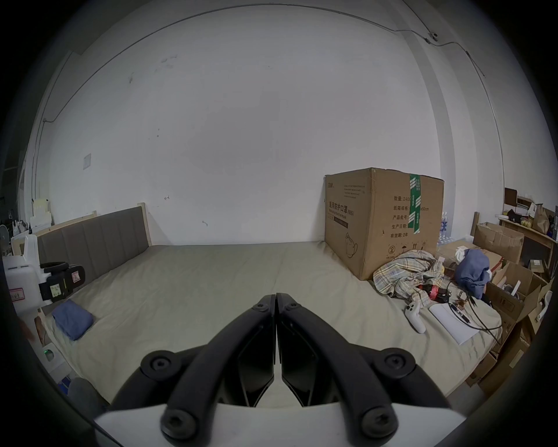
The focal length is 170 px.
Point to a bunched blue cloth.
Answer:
[471,270]

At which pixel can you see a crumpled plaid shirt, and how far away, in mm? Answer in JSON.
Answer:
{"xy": [404, 272], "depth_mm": 548}

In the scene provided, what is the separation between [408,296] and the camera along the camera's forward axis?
1.510ft

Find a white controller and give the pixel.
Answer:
(415,315)

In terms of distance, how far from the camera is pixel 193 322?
436 millimetres

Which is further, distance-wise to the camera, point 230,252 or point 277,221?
point 277,221

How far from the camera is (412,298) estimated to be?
1.421ft

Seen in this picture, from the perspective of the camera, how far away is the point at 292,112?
1037mm

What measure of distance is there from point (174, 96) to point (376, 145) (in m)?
1.758

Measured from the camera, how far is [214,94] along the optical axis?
3.181 ft

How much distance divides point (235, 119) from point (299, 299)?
1.213 metres

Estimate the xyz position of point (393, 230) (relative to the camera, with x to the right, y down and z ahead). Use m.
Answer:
(0.510, 0.030, 0.620)

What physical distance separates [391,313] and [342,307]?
184 millimetres

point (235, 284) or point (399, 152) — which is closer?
point (235, 284)

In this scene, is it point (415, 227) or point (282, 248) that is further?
point (282, 248)

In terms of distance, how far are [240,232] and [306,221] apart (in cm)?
50.8

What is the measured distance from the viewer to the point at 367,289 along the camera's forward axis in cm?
59.4

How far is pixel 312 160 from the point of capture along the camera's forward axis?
1129 mm

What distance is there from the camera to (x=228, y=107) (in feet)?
3.300

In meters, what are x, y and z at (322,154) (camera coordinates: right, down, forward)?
(0.321, -0.513, 1.120)

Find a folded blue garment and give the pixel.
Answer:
(72, 319)
